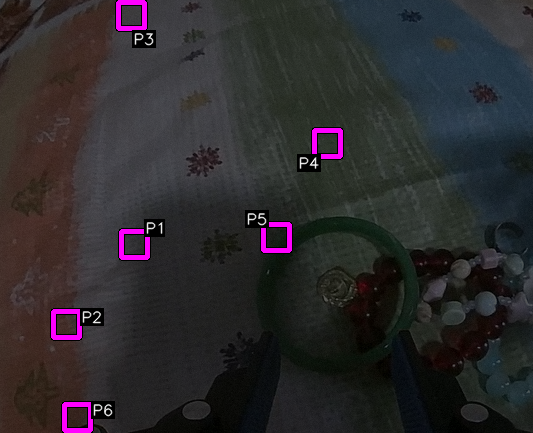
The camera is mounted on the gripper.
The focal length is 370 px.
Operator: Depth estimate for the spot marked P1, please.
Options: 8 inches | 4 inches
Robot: 8 inches
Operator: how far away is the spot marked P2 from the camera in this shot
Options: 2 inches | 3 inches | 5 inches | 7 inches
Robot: 7 inches
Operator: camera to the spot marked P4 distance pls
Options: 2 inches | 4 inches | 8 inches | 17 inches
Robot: 8 inches
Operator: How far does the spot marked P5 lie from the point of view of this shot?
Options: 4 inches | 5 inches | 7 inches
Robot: 7 inches
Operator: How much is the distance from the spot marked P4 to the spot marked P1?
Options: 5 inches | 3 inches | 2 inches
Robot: 5 inches
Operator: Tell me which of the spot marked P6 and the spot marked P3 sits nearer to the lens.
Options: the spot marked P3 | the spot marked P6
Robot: the spot marked P6
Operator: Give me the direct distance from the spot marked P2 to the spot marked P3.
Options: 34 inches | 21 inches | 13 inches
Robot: 13 inches
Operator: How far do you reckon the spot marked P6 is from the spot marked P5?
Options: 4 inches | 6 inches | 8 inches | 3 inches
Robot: 6 inches
